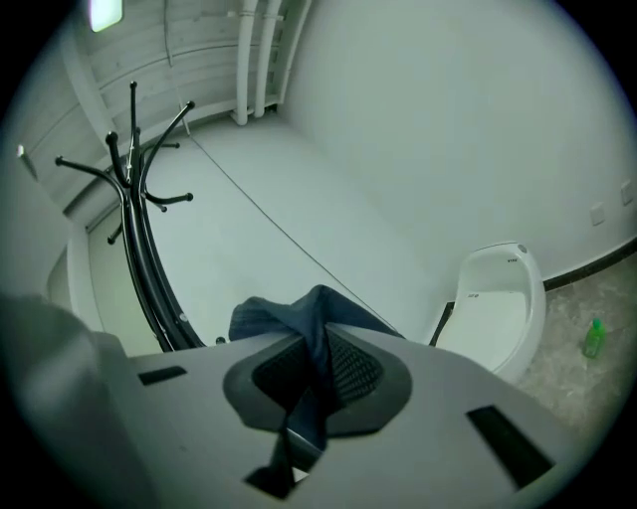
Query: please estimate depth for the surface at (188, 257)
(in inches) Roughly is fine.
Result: 26 inches
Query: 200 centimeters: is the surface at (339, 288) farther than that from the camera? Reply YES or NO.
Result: NO
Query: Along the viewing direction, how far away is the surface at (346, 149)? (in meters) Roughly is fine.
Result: 1.05 meters
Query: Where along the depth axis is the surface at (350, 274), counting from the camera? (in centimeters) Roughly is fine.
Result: 88 centimeters
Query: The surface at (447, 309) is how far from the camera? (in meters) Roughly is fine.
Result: 1.01 meters
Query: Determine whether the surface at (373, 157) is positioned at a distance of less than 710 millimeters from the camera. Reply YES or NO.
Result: NO
